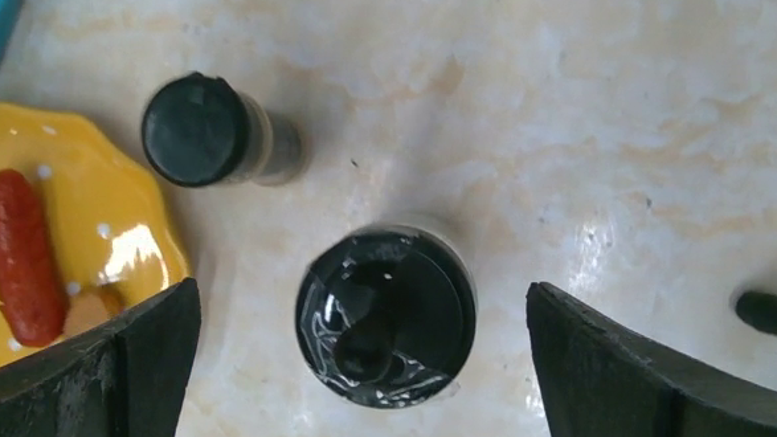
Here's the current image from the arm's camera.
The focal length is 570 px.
<question>If someone looks at a mirrored copy of this photo, which side, left or right, should they search for the jar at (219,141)?
1. left
2. right</question>
<answer>2</answer>
<question>Consider two statements: the red sausage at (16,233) is to the right of the jar, and the red sausage is to the left of the jar. Which statement fails, the first claim or the second claim?
1. the first claim
2. the second claim</question>
<answer>1</answer>
<question>Taking rightward in the camera view as positive, is the sideways position of the red sausage minus that of the gripper positive or negative?
1. negative
2. positive</question>
<answer>1</answer>
<question>Towing the red sausage and the jar away from the lens together, is the jar the trailing one?
1. no
2. yes</question>
<answer>2</answer>
<question>Turn the image upside down: which of the red sausage or the jar would now appear lower?
1. the jar
2. the red sausage</question>
<answer>1</answer>
